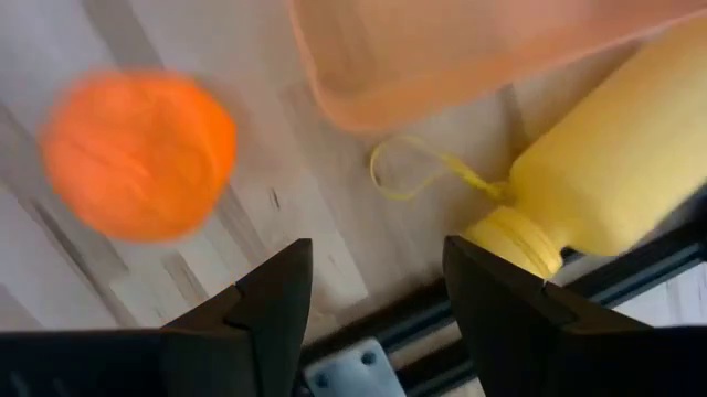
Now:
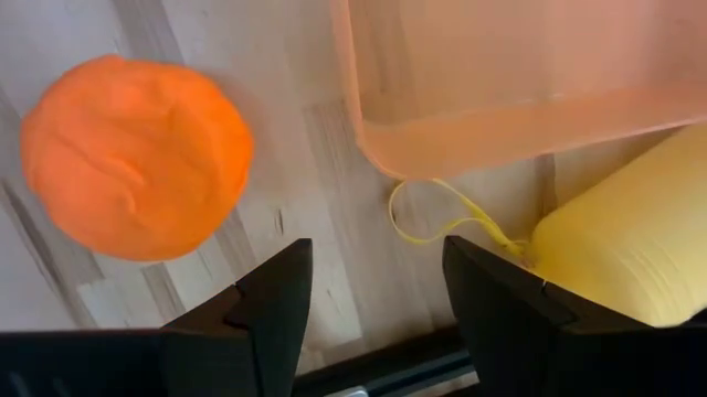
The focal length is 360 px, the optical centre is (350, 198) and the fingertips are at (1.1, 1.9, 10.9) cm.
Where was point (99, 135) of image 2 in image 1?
[104, 138]
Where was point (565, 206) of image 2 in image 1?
[537, 142]
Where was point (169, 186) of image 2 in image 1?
[168, 173]
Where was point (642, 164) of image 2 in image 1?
[602, 92]
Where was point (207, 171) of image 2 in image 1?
[198, 157]
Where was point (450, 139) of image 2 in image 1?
[414, 98]
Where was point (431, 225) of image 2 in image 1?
[413, 181]
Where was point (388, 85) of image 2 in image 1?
[348, 60]
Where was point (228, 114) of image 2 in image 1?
[210, 107]
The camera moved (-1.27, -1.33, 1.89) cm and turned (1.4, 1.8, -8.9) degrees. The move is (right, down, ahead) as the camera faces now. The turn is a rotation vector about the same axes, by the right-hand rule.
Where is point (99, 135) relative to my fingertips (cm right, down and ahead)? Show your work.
Same point in image 1: (104, 138)
Lens distortion: small
With the camera's turn undone = (104, 138) rotated by (-1.4, -1.8, 8.9) degrees = (100, 107)
Shift in y = 107 − 135 = -28 px
Pixels from centre = 107 − 198 = -91 px
Depth = (focal length × move down − pixels from centre × move ahead) ÷ shift = (360 × (-1.33) − (-91) × 1.89) ÷ (-28) = (-478.8 − (-171.99)) ÷ (-28) = -306.81 ÷ (-28) = 11.0 cm
Right of the camera ≈ -7.8 cm
Down from the camera ≈ -2.0 cm
Offset = (right, down, depth) − fingertips = (-7.8, -2.0, 11.0) − (1.1, 1.9, 10.9) = (-8.9, -3.9, 0.1) cm
Between the fingers? no
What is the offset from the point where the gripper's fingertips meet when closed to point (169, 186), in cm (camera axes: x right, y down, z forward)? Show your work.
Same point in image 1: (168, 173)
Lens distortion: small
With the camera's turn undone = (168, 173) rotated by (-1.4, -1.8, 8.9) degrees = (160, 152)
Shift in y = 152 − 186 = -34 px
Pixels from centre = 152 − 198 = -46 px
Depth = (focal length × move down − pixels from centre × move ahead) ÷ shift = (360 × (-1.33) − (-46) × 1.89) ÷ (-34) = (-478.8 − (-86.94)) ÷ (-34) = -391.86 ÷ (-34) = 11.5 cm
Right of the camera = (x − centre x) × depth ÷ focal length = (169 − 350) × 11.5 ÷ 360 = -5.8 cm
Down from the camera = (y − centre y) × depth ÷ focal length = (186 − 198) × 11.5 ÷ 360 = -0.4 cm
Offset = (right, down, depth) − fingertips = (-5.8, -0.4, 11.5) − (1.1, 1.9, 10.9) = (-6.9, -2.3, 0.6) cm
Between the fingers? no
